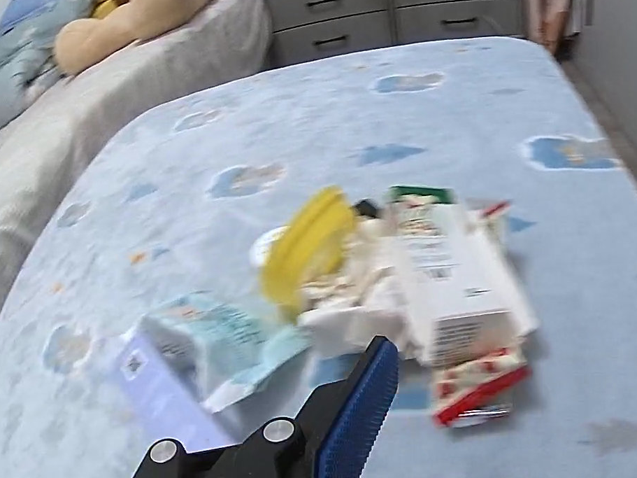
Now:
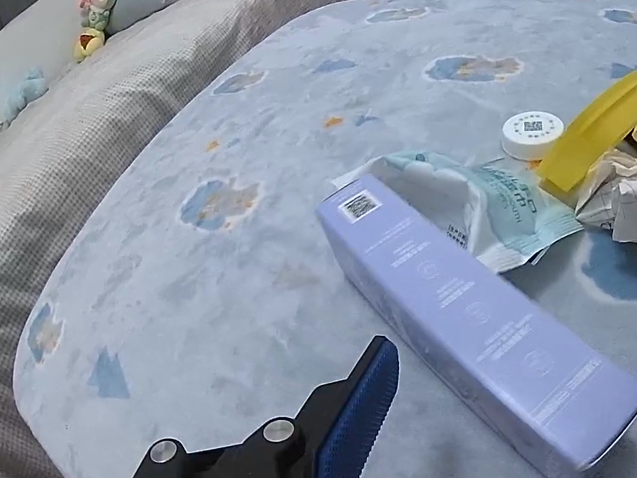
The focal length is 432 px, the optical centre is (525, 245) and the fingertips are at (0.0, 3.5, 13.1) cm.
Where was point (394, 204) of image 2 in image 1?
[154, 359]
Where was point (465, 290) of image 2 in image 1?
[192, 433]
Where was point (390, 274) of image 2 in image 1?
[153, 423]
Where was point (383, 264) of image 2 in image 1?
[148, 415]
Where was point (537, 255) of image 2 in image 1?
[262, 383]
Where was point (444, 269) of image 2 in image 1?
[179, 417]
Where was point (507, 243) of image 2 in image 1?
[234, 379]
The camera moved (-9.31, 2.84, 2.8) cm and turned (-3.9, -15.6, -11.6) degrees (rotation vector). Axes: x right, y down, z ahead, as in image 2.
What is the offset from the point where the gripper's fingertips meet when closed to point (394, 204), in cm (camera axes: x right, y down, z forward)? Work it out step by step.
Match in image 1: (154, 359)
Lens distortion: too large to triangulate
Depth by eye ≈ 17.0 cm
Right of the camera ≈ -5.3 cm
Down from the camera ≈ -1.7 cm
Offset = (right, down, depth) − fingertips = (-5.3, -1.7, 17.0) − (0.0, 3.5, 13.1) = (-5.3, -5.2, 3.9) cm
Would the fingertips close on that exact spot? no
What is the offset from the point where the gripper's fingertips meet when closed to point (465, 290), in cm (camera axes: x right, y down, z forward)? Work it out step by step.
Match in image 1: (192, 433)
Lens distortion: too large to triangulate
Depth by eye ≈ 14.0 cm
Right of the camera = (x − centre x) × depth / focal length = (465 − 525) × 14.0 / 432 = -1.9 cm
Down from the camera = (y − centre y) × depth / focal length = (290 − 245) × 14.0 / 432 = 1.5 cm
Offset = (right, down, depth) − fingertips = (-1.9, 1.5, 14.0) − (0.0, 3.5, 13.1) = (-1.9, -2.0, 0.9) cm
Would the fingertips close on that exact spot? maybe
